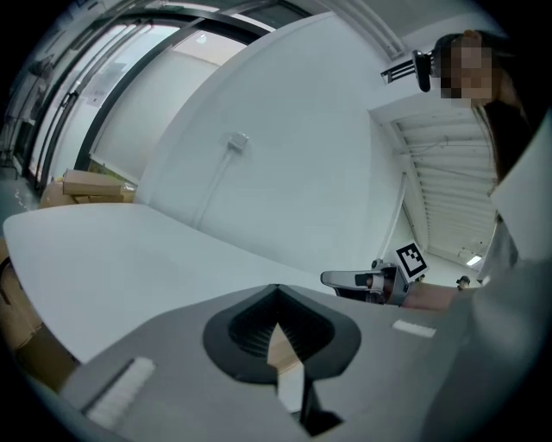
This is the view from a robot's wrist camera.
measured distance the point at (x=213, y=105) to the point at (x=239, y=160) (cm): 36.0
the point at (x=211, y=191) depth (cm): 63.6
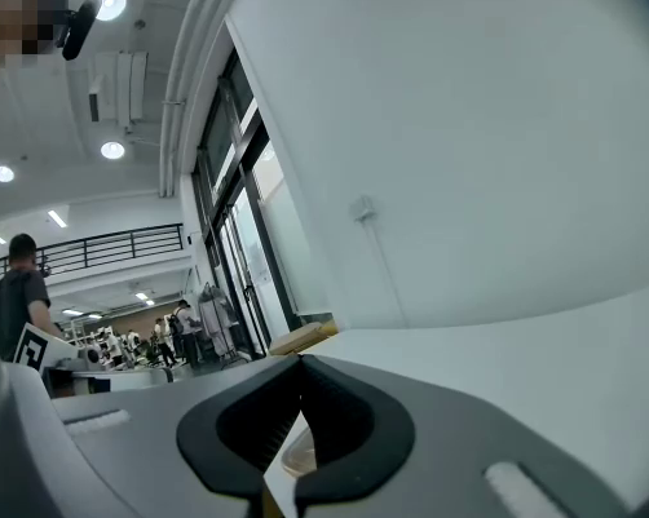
measured distance the point at (x=450, y=140) to the point at (x=351, y=355) (cm): 79.1
the point at (x=230, y=131) depth (cm): 228.4
